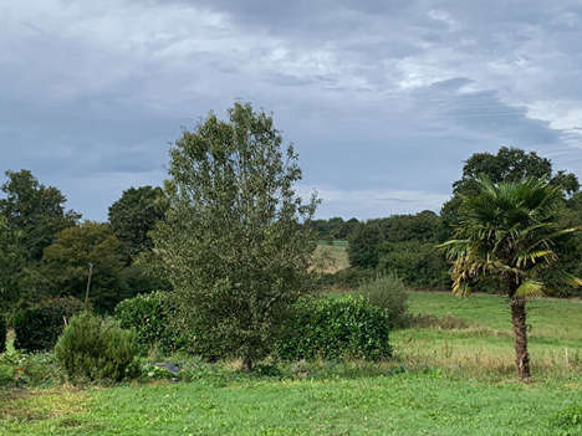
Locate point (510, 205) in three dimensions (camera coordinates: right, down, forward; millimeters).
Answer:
(5171, -282, 17876)

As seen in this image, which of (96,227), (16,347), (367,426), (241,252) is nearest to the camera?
(367,426)

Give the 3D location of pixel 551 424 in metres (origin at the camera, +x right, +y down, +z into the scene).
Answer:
(3.83, 3.03, 11.19)

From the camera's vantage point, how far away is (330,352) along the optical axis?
73.9 feet

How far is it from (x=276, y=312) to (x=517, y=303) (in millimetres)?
5981

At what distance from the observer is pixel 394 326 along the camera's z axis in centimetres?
3903

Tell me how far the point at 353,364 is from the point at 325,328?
1.75m

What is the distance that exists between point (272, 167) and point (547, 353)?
34.8ft

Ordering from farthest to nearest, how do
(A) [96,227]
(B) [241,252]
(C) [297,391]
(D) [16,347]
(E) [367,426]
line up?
(A) [96,227]
(D) [16,347]
(B) [241,252]
(C) [297,391]
(E) [367,426]

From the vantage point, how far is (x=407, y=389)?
16.0 m

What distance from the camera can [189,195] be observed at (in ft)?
66.1

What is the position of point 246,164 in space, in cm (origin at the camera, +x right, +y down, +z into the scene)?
(-108, -137, 2016)

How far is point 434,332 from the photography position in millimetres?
37391

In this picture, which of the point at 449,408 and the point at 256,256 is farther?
the point at 256,256

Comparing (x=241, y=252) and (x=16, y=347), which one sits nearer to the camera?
(x=241, y=252)

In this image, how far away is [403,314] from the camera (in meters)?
39.4

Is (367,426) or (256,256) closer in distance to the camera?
(367,426)

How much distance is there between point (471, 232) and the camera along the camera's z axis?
731 inches

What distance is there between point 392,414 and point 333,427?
1.50 m

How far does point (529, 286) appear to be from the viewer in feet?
58.5

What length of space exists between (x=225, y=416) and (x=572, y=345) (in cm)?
2356

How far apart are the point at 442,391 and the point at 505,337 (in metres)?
21.2

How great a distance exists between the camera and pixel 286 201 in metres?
20.1
